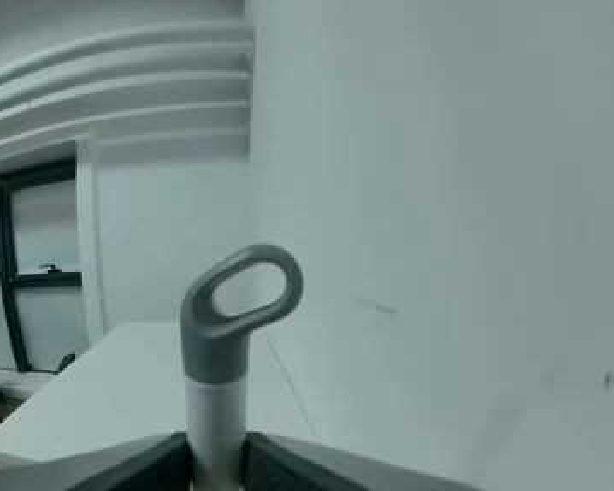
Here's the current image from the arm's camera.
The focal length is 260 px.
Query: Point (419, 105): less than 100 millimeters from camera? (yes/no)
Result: no
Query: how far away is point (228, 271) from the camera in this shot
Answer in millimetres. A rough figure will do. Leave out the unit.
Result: 76
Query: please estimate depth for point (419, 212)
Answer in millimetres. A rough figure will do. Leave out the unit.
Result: 228
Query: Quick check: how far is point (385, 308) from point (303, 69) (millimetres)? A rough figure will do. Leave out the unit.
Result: 481
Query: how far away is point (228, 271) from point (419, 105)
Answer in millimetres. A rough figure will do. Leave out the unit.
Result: 228
